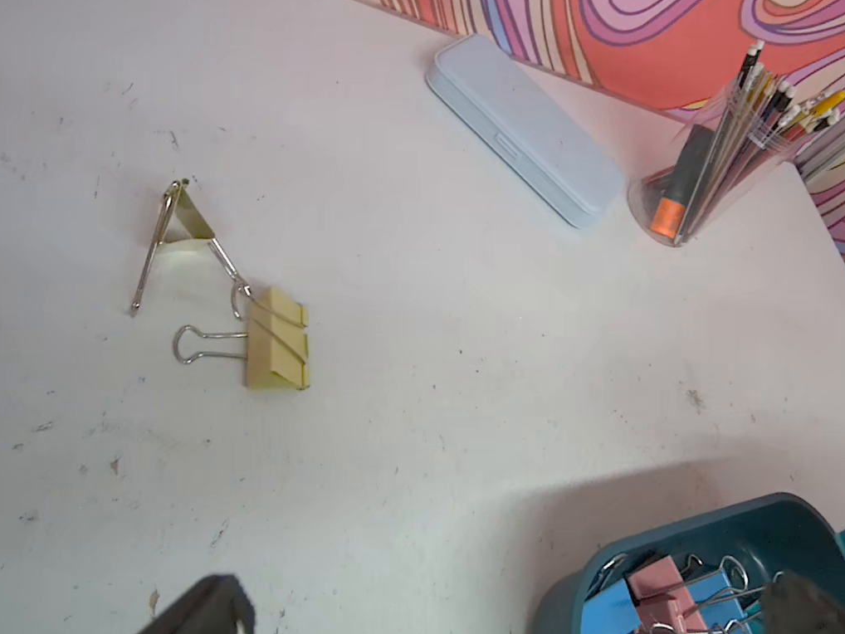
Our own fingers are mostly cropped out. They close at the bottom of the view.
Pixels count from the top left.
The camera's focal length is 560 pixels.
Q1. How much do the fingers need to go left or right to get in line with the tipped yellow clip located at (x=189, y=229)? Reply in plain English.
A1. I'd say 18.0 cm left.

Q2. How far is the tipped yellow clip located at (x=189, y=229) beyond where the jaws currently end, along the gripper axis? Reply in plain English.
A2. That'd be 24.4 cm.

Q3. Relative to my fingertips, how far to the side is the flat yellow clip located at (x=277, y=349)? Reply in plain English.
A3. Just about 12.5 cm left.

Q4. Along the approach direction, how far is the flat yellow clip located at (x=277, y=349) past the fingertips? Reply in plain English.
A4. Close to 20.8 cm.

